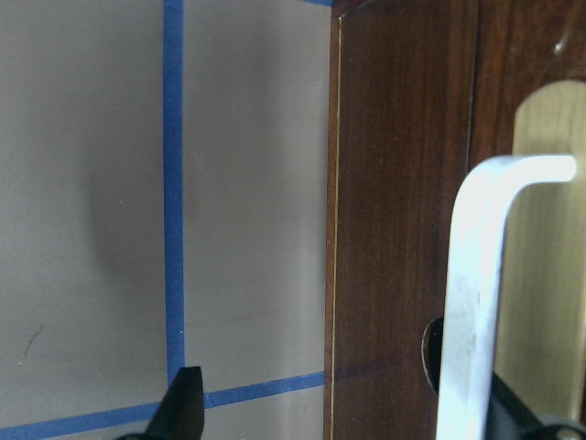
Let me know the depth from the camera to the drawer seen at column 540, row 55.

0.132 m

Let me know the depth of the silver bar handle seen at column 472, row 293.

0.115 m

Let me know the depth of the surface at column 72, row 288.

0.220 m

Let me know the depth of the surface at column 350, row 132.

0.237 m

